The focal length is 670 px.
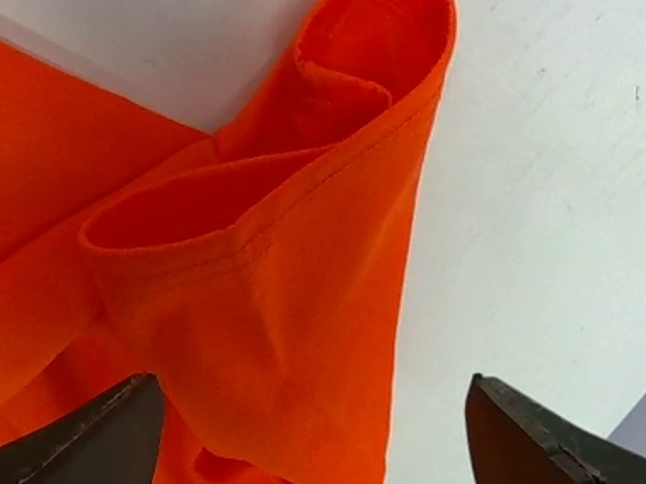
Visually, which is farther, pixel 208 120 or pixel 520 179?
pixel 520 179

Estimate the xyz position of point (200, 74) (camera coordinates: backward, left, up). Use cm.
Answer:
(-18.2, 3.3, 4.4)

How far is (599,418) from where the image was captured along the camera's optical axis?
380 mm

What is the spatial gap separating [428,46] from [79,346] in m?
0.13

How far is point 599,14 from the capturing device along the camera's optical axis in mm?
236

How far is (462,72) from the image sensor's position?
222 mm

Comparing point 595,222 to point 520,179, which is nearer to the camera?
point 520,179

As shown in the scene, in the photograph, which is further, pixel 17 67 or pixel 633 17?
pixel 633 17

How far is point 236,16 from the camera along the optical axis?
0.18 m

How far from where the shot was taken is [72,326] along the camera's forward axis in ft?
0.57

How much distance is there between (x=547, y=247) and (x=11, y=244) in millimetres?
209

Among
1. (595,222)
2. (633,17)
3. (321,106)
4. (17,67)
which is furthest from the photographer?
(595,222)

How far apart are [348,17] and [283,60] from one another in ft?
0.07

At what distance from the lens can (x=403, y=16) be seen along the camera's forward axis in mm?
190

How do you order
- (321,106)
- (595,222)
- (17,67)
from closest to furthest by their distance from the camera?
(17,67), (321,106), (595,222)

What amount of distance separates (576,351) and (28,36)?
28.1 cm

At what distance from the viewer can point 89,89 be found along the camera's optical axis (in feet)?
0.55

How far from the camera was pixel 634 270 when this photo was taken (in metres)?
0.32

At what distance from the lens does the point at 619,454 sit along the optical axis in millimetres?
93

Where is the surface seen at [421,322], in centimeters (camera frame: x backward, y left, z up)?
(-27.0, -4.0, -3.3)

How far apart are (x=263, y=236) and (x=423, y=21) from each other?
0.262 ft

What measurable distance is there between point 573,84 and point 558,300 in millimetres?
103

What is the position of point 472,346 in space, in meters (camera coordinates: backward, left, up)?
(-0.293, -0.066, -0.046)
